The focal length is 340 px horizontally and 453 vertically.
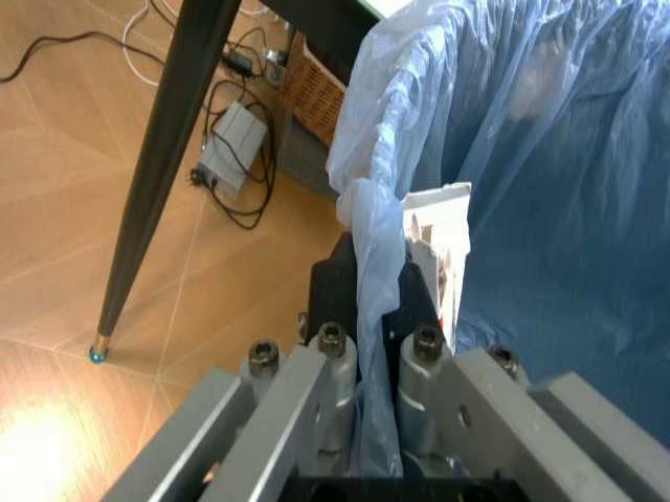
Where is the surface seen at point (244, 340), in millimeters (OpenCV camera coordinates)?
(-233, 168, 899)

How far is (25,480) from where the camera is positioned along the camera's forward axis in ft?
1.983

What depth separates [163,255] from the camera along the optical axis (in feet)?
2.870

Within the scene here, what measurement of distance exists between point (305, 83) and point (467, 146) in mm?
929

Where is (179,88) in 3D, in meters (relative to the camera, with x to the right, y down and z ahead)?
(-0.164, -0.135, 0.362)

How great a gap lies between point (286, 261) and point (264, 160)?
0.292 meters

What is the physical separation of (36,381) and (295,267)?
0.639 m

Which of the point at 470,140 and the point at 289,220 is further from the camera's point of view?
the point at 289,220

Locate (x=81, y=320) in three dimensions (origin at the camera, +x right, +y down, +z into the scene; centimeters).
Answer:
(-54.5, 10.5, 73.1)

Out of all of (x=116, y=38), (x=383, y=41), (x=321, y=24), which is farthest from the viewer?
(x=116, y=38)

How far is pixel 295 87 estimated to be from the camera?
105.4 cm

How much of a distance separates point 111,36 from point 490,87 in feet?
4.039

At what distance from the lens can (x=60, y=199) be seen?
797 mm

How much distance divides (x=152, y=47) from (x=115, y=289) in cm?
80.3

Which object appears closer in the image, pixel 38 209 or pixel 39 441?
pixel 39 441

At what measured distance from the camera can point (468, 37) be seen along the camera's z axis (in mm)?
156

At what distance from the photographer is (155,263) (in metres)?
0.856

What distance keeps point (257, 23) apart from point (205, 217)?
0.752m

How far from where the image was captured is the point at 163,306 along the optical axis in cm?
82.9

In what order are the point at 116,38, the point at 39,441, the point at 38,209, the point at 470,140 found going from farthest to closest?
the point at 116,38, the point at 38,209, the point at 39,441, the point at 470,140

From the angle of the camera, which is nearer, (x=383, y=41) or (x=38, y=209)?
(x=383, y=41)

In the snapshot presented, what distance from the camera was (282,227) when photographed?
1.102m

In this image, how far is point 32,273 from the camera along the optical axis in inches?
28.29
